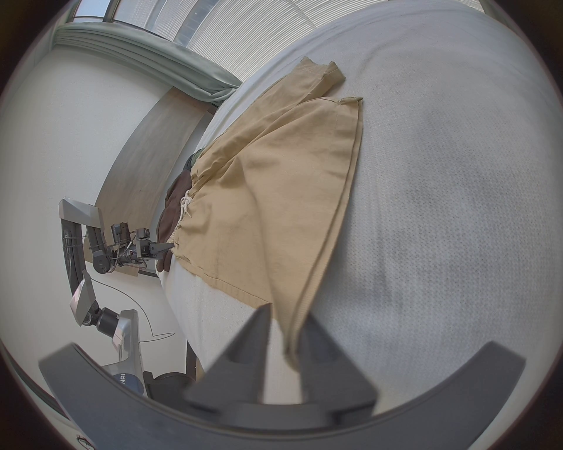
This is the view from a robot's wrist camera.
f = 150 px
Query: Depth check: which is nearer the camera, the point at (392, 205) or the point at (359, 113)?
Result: the point at (392, 205)
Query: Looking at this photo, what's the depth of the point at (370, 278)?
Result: approximately 7.7 cm
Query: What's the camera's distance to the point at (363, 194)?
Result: approximately 9.4 cm
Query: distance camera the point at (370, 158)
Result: approximately 9.6 cm
